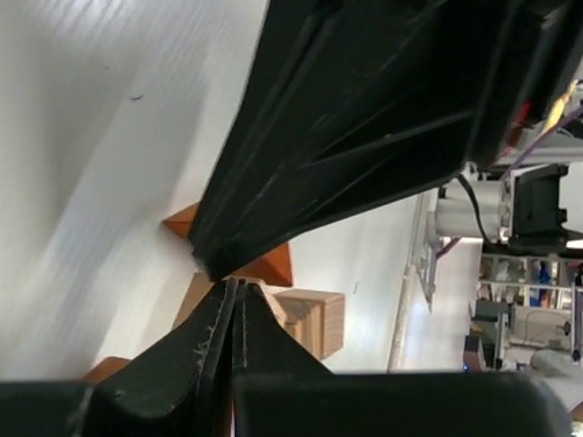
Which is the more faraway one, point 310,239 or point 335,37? Point 310,239.
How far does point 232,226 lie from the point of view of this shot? About 0.133 metres.
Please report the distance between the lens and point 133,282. About 0.175 metres.
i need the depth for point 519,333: About 3.631 metres.
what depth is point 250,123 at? About 0.129 metres.
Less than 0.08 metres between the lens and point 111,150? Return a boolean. False
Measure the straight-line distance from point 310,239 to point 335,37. About 0.206 metres.
